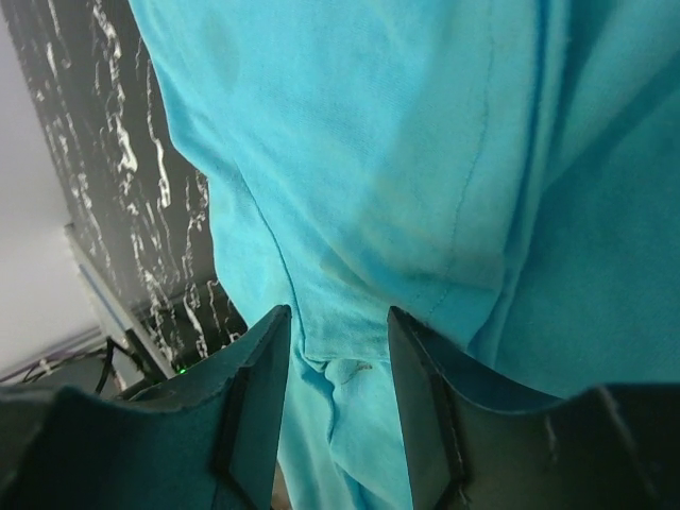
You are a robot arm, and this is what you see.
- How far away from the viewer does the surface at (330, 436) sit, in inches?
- 6.9 inches.
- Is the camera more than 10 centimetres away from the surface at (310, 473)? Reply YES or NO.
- YES.
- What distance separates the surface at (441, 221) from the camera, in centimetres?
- 11.0 centimetres.
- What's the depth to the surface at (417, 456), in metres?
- 0.102 metres.
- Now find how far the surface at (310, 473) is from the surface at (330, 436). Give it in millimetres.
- 50 millimetres.
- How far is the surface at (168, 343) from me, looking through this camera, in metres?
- 0.454 metres.
